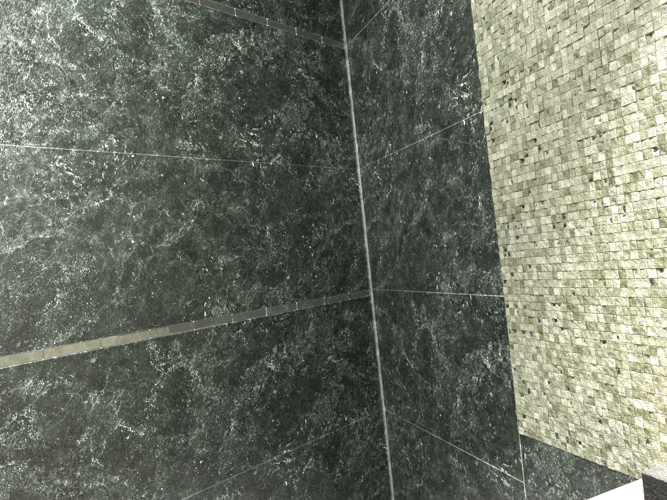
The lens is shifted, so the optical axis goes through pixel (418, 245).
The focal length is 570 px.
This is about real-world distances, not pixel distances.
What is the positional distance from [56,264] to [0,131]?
372 millimetres

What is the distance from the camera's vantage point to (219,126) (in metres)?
2.03

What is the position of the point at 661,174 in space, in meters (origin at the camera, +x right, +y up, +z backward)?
(0.48, 0.14, -1.14)

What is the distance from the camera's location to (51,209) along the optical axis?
1.57 m

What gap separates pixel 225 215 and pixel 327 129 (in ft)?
2.17

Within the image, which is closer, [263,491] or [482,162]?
[482,162]

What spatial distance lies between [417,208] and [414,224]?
0.07 metres

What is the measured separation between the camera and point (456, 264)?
6.21ft

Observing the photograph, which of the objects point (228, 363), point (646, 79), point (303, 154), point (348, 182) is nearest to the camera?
point (646, 79)

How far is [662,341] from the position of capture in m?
1.17

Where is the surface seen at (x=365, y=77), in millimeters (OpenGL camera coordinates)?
(-230, 720, -2439)

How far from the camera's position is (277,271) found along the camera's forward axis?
85.7 inches

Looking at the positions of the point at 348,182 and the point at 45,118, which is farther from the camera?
the point at 348,182

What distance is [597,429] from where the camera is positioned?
4.49 feet

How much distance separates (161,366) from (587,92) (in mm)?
1479

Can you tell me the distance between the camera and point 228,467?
76.4 inches

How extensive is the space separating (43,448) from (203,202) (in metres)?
0.86

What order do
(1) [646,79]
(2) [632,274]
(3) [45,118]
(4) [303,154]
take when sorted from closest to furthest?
(1) [646,79] < (2) [632,274] < (3) [45,118] < (4) [303,154]

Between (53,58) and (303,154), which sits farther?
(303,154)

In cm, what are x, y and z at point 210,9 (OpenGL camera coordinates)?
(-74, 85, -204)

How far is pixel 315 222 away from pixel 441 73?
2.77ft

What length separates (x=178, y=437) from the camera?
5.93 ft

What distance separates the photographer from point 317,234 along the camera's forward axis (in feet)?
7.74
